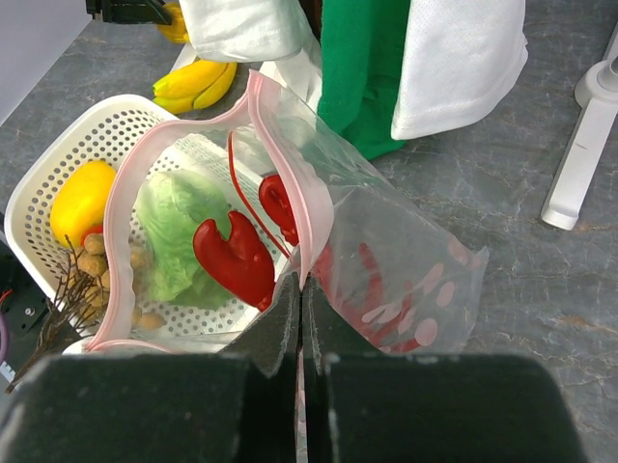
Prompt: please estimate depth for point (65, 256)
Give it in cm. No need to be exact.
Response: About 49 cm.

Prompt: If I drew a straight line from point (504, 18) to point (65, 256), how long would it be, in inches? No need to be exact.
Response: They're about 21 in apart.

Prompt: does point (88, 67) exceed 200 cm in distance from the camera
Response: no

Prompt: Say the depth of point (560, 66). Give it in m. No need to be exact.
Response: The camera is 0.46 m from point (560, 66).

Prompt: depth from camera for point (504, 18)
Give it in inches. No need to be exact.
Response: About 7 in from the camera.

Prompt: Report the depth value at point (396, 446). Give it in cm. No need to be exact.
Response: Depth: 3 cm.

